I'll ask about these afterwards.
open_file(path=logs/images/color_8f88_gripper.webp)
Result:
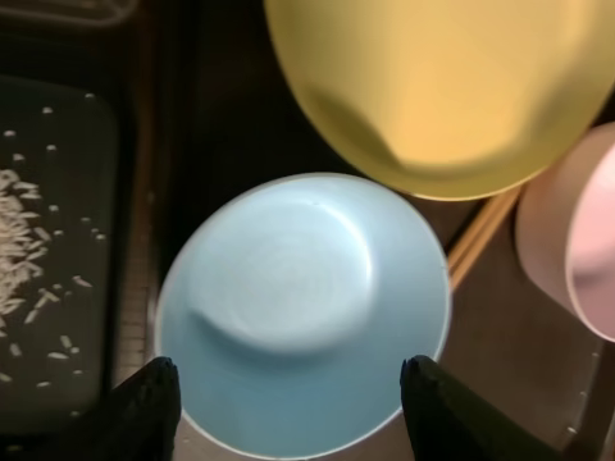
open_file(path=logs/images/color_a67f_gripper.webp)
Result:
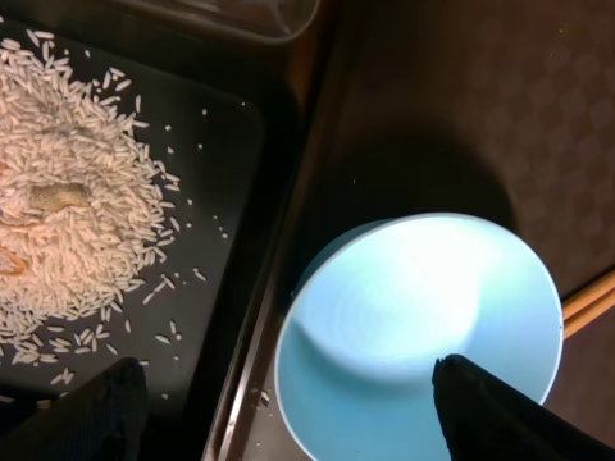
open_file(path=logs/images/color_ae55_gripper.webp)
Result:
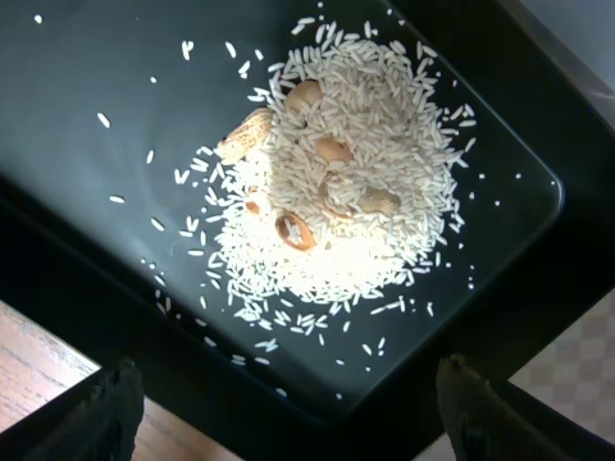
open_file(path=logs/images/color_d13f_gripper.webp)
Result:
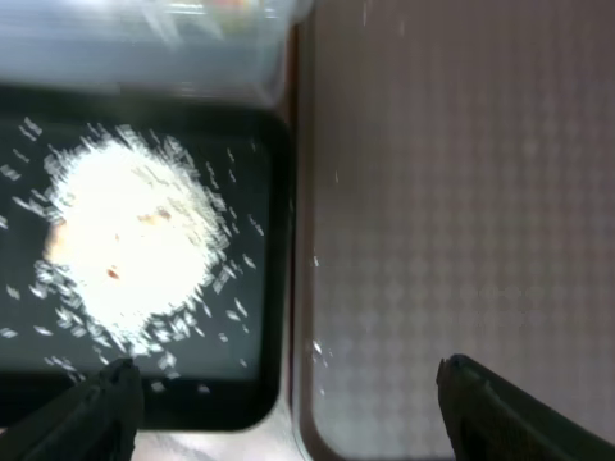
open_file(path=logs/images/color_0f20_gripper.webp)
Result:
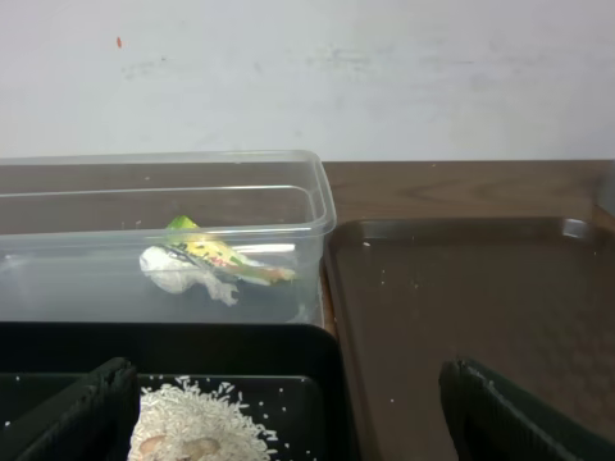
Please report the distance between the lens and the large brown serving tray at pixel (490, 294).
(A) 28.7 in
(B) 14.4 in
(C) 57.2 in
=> B
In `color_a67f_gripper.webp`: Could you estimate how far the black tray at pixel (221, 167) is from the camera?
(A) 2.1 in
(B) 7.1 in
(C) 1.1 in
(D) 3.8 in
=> B
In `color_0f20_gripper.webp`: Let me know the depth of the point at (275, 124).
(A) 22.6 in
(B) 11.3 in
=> A
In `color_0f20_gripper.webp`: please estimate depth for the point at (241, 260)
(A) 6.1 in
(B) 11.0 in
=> B
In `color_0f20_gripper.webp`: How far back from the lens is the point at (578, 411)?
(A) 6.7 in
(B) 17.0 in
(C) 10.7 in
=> C
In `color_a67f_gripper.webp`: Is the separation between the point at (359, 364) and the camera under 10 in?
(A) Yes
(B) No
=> A
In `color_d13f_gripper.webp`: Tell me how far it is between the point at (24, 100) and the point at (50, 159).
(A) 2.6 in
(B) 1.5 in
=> B
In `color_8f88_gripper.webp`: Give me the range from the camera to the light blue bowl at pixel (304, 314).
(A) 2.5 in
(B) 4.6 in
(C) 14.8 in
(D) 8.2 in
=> D
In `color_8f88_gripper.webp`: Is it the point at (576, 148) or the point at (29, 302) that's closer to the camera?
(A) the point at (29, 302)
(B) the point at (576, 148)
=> A
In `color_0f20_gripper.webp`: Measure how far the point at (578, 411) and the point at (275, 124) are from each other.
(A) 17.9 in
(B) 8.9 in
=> A
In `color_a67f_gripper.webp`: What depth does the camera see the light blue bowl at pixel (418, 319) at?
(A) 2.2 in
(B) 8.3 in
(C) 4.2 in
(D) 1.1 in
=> B
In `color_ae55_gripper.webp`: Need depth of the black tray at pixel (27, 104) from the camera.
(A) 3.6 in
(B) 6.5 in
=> B
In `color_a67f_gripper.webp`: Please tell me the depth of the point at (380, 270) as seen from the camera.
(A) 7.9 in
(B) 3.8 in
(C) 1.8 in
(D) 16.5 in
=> A
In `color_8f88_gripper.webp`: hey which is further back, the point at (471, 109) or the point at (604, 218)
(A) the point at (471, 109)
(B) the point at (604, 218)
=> B
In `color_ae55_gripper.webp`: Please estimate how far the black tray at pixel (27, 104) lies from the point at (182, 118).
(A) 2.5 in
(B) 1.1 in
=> A
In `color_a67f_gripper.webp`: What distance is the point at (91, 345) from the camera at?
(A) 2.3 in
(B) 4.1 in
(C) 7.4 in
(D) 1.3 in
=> C
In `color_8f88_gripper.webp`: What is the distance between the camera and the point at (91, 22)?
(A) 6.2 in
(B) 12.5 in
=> A
